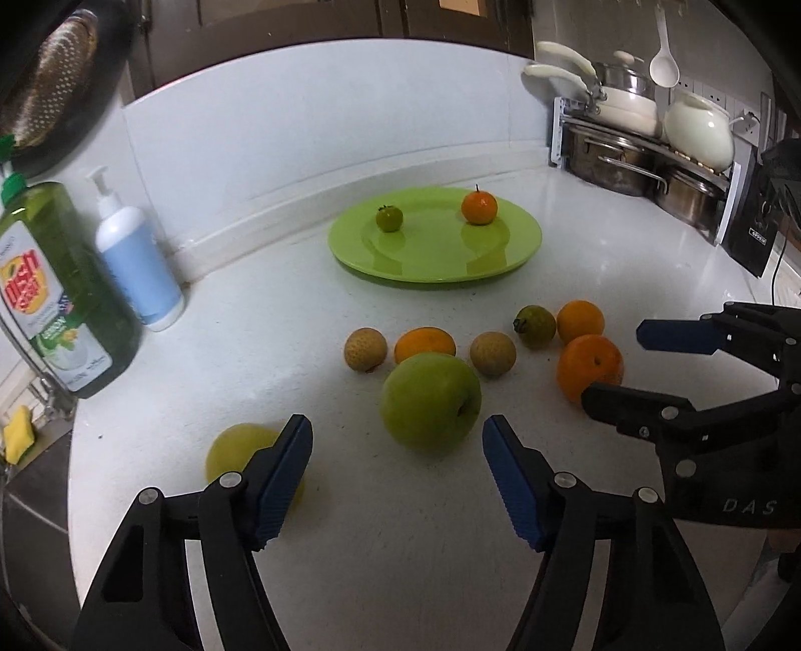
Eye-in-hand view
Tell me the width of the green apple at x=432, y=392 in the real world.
4.8 centimeters

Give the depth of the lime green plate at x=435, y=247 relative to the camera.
29.6 centimeters

